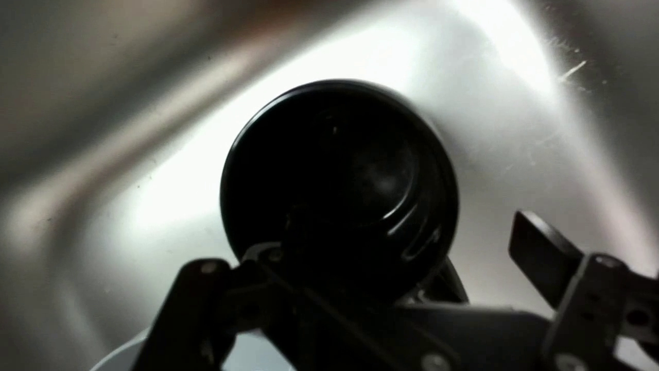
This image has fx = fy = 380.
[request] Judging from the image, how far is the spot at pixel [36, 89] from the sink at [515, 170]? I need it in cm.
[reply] roughly 30.9 centimeters
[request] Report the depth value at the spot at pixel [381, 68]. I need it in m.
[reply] roughly 0.227 meters
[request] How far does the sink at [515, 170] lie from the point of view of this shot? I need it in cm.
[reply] roughly 22.9 centimeters
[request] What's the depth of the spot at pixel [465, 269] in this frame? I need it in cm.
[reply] roughly 24.2 centimeters
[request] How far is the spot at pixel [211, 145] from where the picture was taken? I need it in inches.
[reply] roughly 9.6 inches
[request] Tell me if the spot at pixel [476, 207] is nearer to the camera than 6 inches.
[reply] nope
